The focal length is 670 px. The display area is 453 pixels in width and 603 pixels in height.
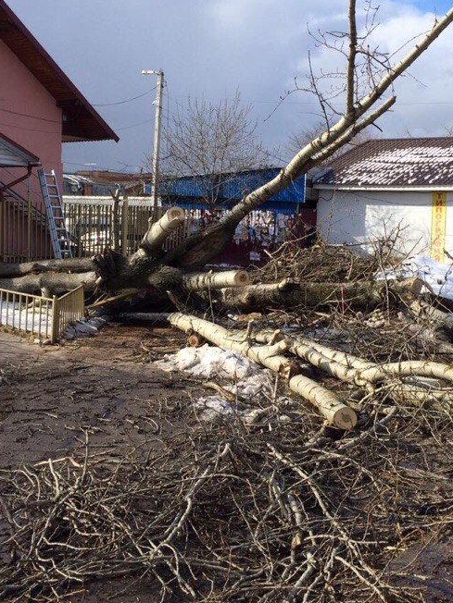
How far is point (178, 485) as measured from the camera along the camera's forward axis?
463 cm

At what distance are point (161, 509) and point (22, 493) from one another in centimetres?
97

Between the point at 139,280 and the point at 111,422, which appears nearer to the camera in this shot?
the point at 111,422

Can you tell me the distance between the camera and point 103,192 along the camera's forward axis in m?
50.5

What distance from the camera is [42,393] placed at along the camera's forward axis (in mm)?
7149

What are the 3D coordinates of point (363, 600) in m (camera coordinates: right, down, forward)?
(0.70, 1.53, 3.58)

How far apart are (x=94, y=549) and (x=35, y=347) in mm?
5636

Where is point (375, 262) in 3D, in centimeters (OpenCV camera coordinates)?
(220, -58, 988)

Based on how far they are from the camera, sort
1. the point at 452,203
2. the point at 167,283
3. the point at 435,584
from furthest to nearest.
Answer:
the point at 452,203 → the point at 167,283 → the point at 435,584

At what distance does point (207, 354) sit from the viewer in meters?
8.50

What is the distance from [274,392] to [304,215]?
17.6m

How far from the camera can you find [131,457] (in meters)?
5.20

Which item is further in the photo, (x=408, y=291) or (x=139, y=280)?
(x=139, y=280)

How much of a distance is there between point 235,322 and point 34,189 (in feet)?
34.2

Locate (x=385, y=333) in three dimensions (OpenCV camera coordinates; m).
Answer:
(1.98, 0.39, 8.42)

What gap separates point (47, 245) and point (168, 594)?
45.2 feet

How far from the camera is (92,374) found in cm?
798

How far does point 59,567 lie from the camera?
3814 millimetres

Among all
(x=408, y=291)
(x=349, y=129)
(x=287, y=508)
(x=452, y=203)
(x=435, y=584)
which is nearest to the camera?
(x=435, y=584)

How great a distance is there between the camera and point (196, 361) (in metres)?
8.42

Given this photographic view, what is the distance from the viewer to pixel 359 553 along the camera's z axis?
3920mm

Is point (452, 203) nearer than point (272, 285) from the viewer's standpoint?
No

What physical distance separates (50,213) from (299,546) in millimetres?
13689
